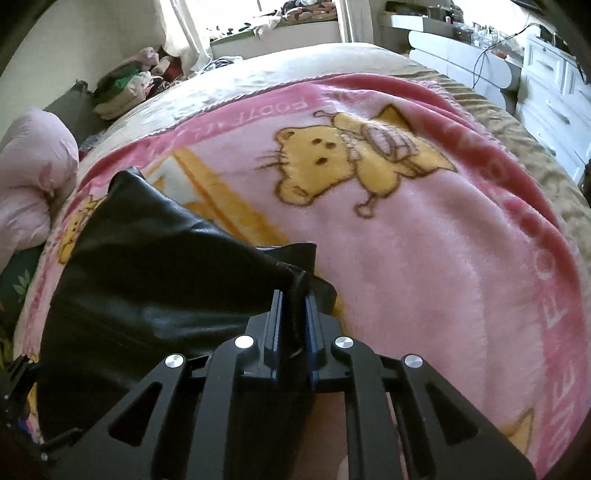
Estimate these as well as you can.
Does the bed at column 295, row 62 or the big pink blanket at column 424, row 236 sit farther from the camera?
The bed, by depth.
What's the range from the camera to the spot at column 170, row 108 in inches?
It's about 27.2 in away.
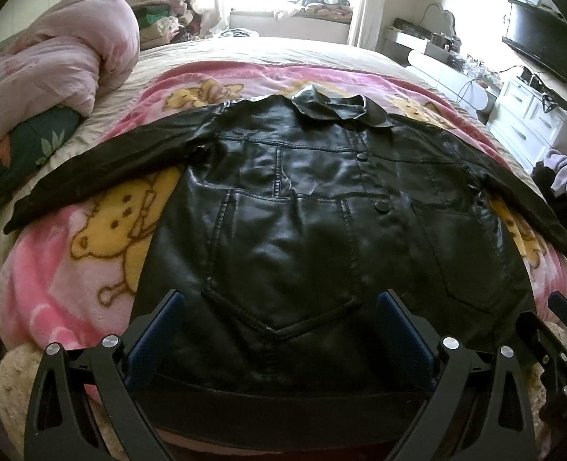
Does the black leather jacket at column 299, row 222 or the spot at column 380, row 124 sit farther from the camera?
The spot at column 380, row 124, by depth.
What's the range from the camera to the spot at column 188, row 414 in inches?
It's about 4.5 in away.
